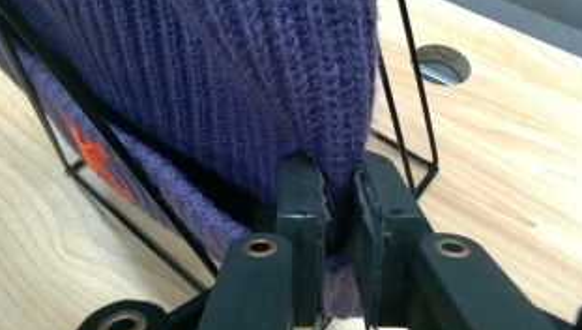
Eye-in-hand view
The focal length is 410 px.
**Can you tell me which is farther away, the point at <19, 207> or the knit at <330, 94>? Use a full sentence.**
Looking at the point at <19, 207> and the knit at <330, 94>, the one further back is the point at <19, 207>.

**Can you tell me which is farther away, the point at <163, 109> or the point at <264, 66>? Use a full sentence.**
Looking at the point at <163, 109> and the point at <264, 66>, the one further back is the point at <163, 109>.

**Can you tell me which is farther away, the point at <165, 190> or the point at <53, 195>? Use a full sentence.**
Looking at the point at <165, 190> and the point at <53, 195>, the one further back is the point at <53, 195>.

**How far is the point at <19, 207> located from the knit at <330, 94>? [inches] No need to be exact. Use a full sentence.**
The 3D distance between the point at <19, 207> and the knit at <330, 94> comes to 10 inches.

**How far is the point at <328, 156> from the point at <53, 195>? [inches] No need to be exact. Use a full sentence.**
From the point at <328, 156> to the point at <53, 195> it is 9 inches.

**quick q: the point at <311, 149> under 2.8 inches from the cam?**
No

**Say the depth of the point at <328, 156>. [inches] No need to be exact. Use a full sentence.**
The camera sees the point at <328, 156> at a depth of 4 inches.

